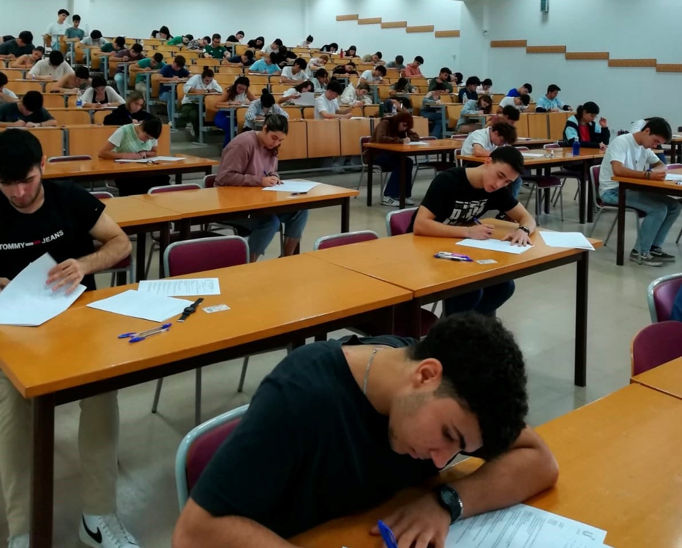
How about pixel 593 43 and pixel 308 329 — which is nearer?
pixel 308 329

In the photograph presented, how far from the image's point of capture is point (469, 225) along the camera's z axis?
337 cm

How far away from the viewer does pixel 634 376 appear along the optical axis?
5.66ft

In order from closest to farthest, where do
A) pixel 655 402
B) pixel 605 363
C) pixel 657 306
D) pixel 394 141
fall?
pixel 655 402 < pixel 657 306 < pixel 605 363 < pixel 394 141

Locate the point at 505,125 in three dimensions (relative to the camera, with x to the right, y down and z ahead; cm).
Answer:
(131, -118, 521)

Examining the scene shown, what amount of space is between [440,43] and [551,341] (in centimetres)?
1353

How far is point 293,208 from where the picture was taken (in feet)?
13.0

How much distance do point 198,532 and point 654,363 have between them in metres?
1.49

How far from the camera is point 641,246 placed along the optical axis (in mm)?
5219

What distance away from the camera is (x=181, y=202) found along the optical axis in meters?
3.71

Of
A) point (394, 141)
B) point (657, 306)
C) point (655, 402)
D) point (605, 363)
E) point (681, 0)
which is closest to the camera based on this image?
point (655, 402)

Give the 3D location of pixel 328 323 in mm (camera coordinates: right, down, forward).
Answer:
(-39, 158, 2092)

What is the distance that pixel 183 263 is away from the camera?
275 centimetres

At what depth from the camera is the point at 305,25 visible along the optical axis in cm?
1977

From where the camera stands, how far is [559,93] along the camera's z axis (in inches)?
516

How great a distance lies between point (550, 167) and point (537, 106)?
5.47 meters

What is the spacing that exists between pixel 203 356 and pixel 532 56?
13332 mm

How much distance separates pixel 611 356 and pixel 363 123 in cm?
547

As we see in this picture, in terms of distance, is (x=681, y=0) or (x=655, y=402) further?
(x=681, y=0)

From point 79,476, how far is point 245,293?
806 mm

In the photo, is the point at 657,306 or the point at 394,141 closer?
the point at 657,306

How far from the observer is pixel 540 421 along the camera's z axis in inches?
109

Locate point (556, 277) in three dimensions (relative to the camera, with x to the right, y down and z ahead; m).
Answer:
(1.57, 0.03, 4.80)
